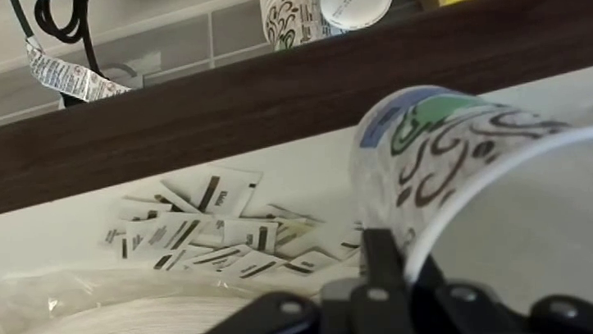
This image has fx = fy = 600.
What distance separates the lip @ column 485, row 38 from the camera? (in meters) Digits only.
0.260
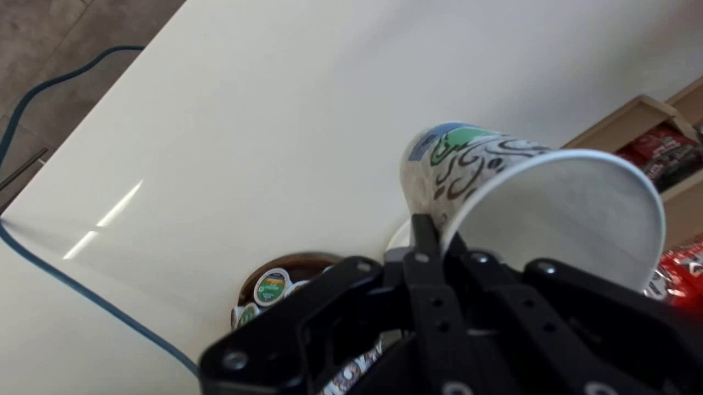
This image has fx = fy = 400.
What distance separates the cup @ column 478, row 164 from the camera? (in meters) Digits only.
0.153
